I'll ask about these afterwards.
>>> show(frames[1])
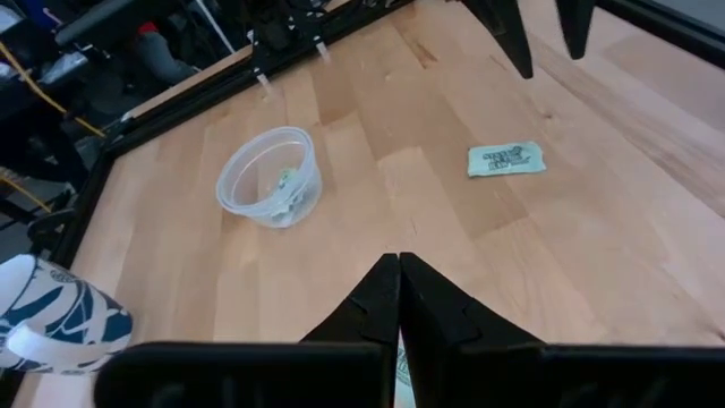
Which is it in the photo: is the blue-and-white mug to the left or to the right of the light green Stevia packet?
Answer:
left
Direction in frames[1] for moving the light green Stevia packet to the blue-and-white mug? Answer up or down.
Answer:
down
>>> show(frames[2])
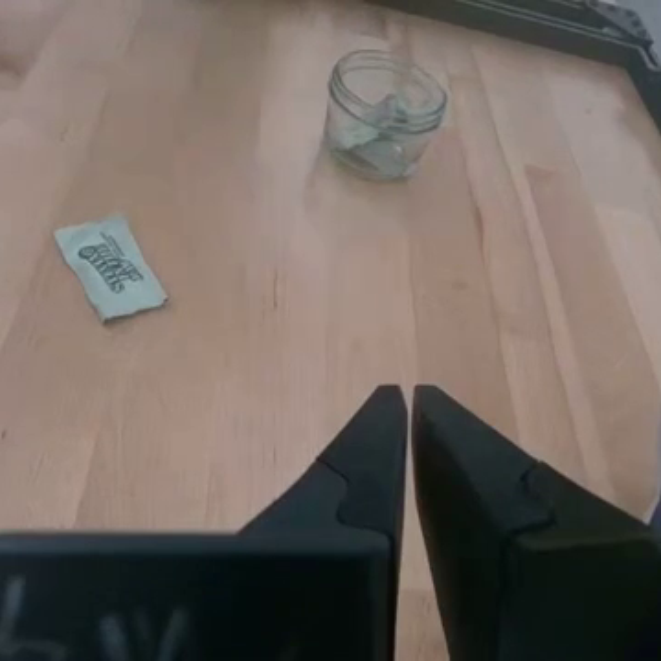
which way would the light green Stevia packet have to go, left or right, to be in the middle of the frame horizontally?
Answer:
right
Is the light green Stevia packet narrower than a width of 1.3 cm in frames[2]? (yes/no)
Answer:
No.
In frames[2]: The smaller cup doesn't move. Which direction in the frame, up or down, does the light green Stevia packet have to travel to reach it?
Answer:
up
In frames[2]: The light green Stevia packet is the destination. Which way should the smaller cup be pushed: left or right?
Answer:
left
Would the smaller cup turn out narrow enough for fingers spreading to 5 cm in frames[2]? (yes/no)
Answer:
No.
